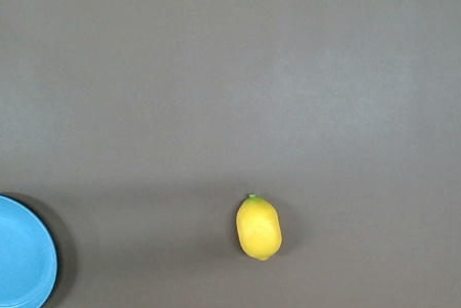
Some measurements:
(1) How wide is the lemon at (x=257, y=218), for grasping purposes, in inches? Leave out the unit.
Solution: 2.3
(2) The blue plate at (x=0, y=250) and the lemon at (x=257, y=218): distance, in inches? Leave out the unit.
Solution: 15.3
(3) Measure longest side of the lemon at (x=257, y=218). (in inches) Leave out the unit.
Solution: 3.6
